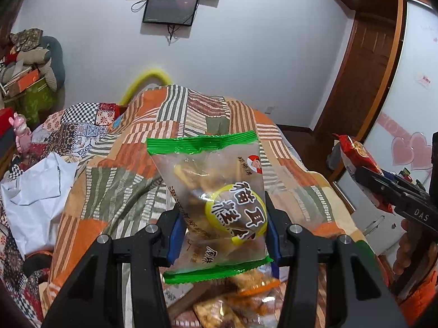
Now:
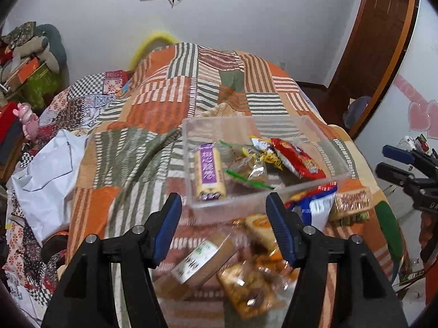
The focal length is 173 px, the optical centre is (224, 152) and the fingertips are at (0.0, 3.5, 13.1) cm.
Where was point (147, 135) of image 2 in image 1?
[134, 177]
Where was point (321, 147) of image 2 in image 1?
[298, 194]
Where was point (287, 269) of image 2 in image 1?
[256, 304]
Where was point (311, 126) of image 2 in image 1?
[290, 174]
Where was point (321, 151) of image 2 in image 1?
[297, 198]
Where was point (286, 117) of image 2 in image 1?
[266, 165]
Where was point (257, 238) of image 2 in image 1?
[229, 277]
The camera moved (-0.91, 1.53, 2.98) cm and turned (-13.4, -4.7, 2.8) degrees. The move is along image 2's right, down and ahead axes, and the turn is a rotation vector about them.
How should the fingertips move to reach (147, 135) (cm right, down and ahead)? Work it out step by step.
In image 1: (134, 177)
Lens distortion: too large to triangulate
Depth by eye ≈ 30.0 cm
Right of the camera ≈ -14.5 cm
Down from the camera ≈ -3.1 cm
From the fingertips = (right, down, depth) - fingertips = (-14.5, -3.1, 30.0) - (0.0, 3.5, 13.1) = (-14.5, -6.6, 16.9) cm
Between the fingers? no
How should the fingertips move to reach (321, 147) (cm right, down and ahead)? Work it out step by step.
In image 1: (298, 194)
Lens distortion: too large to triangulate
Depth by eye ≈ 29.2 cm
Right of the camera ≈ 18.5 cm
Down from the camera ≈ -0.8 cm
From the fingertips = (right, down, depth) - fingertips = (18.5, -0.8, 29.2) - (0.0, 3.5, 13.1) = (18.5, -4.3, 16.1) cm
Between the fingers? no
